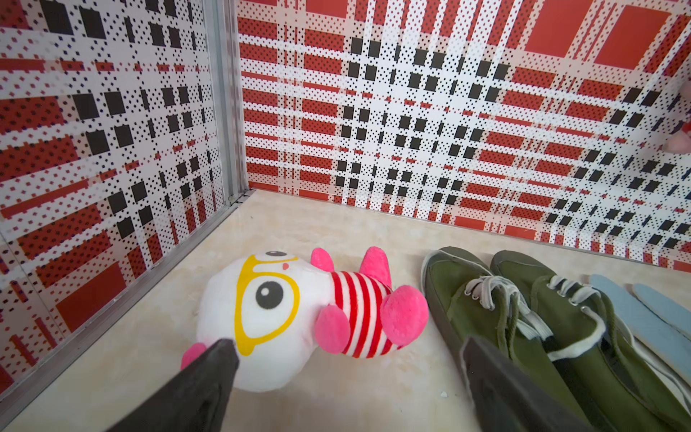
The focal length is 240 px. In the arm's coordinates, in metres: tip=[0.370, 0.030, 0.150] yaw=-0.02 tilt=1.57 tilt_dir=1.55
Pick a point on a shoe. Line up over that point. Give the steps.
Shoe: pixel (624, 399)
Where the gripper would land: below the image
Gap right in the image ≈ 0.237 m
Gap up in the image ≈ 0.048 m
Image right, in the arm's axes = (cos(yaw), sin(yaw)) = (cos(-0.02), sin(-0.02)) = (1.000, -0.020)
Image up, in the arm's axes = (-sin(yaw), cos(yaw)) = (0.020, 1.000)
Move = gap right × image right + gap up × image up = 0.237 × (1.000, -0.020) + 0.048 × (0.020, 1.000) = (0.238, 0.043) m
Goal = tip + move = (0.370, 0.030) + (0.238, 0.043) = (0.608, 0.073) m
Distance to move = √(0.238² + 0.043²) = 0.242 m
Lined up already (within 0.02 m)? 0.242 ≥ 0.02, so no
